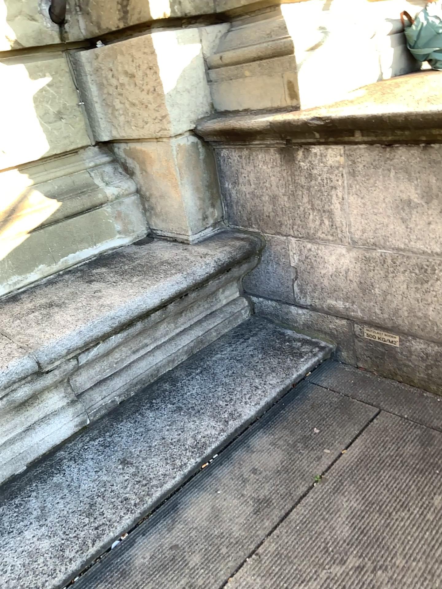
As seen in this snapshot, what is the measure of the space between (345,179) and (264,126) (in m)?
0.47

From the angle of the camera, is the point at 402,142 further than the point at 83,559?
Yes

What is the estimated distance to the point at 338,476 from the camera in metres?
1.92

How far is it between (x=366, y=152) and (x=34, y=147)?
1578 millimetres

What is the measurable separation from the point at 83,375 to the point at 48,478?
1.52 ft

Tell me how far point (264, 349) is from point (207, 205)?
85cm

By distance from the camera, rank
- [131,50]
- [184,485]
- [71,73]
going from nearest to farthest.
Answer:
[184,485]
[131,50]
[71,73]

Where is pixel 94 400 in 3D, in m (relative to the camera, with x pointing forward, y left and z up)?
(2.28, 0.59, -0.53)

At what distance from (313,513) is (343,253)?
115 centimetres

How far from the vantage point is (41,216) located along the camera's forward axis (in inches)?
96.0

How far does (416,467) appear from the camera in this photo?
190 centimetres

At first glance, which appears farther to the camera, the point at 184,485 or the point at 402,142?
the point at 184,485

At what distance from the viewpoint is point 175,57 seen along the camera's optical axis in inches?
90.4

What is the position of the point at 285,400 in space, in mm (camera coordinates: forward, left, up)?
(2391, -321, -551)

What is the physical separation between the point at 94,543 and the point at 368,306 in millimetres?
1543

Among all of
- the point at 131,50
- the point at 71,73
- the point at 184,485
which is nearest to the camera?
the point at 184,485

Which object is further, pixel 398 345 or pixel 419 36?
pixel 419 36

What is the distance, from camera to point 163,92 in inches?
91.2

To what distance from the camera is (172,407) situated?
7.53ft

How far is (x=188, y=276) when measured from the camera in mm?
2354

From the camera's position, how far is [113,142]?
275cm

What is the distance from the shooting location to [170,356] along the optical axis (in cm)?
256

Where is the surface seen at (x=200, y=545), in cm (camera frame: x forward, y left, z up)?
(175, 7, -92)
